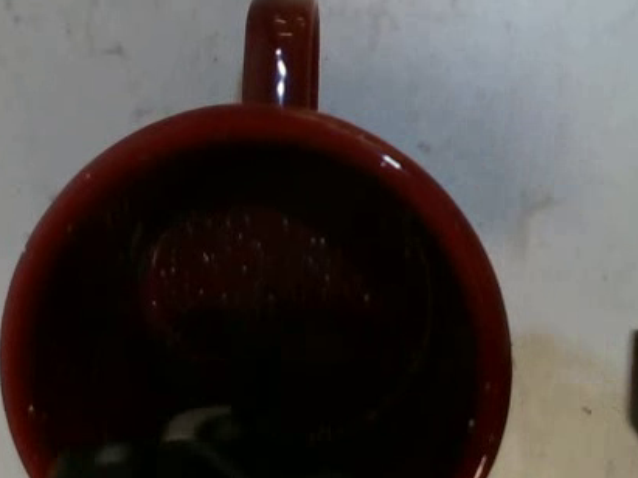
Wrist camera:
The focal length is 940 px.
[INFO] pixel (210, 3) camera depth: 26.0 cm.
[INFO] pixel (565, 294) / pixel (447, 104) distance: 6.2 cm.
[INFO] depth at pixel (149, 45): 26.3 cm.
